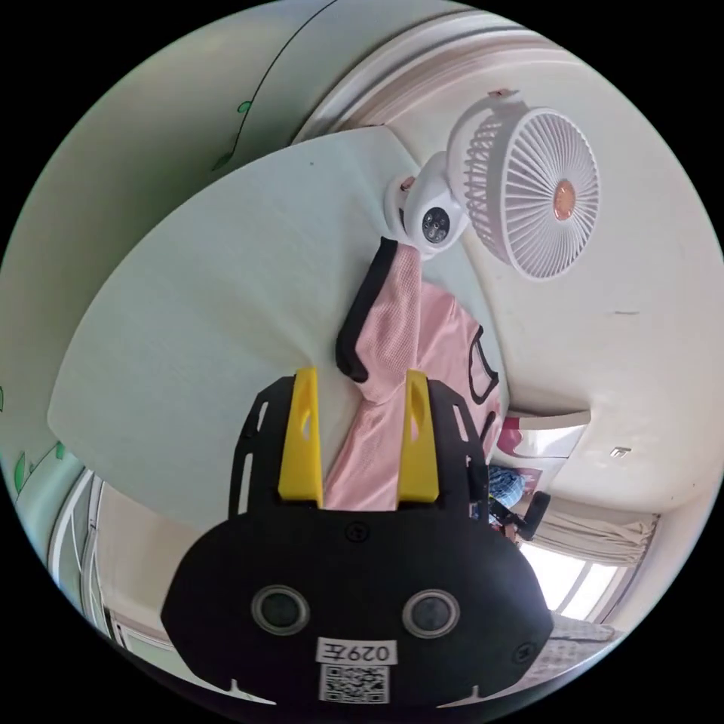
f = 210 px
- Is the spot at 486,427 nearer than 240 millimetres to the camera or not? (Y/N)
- N
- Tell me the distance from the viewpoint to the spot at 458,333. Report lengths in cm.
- 34.4 centimetres
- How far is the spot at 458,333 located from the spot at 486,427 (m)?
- 0.294 metres
